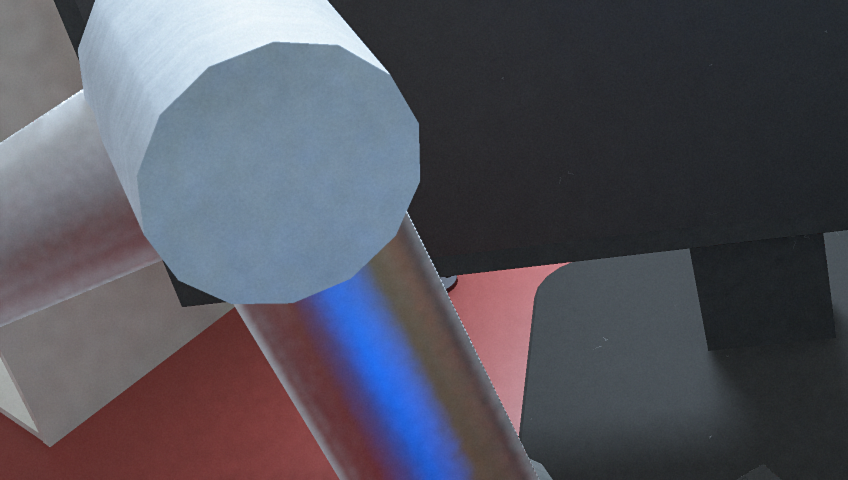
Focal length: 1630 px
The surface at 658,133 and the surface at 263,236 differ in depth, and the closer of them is the surface at 263,236.
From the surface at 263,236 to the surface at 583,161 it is 310 mm.
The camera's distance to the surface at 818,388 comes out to 682 mm.
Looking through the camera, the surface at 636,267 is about 778 mm away.
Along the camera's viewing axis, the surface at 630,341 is 735 mm out.
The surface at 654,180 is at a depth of 655 mm.
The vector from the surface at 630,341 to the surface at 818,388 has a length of 91 mm.
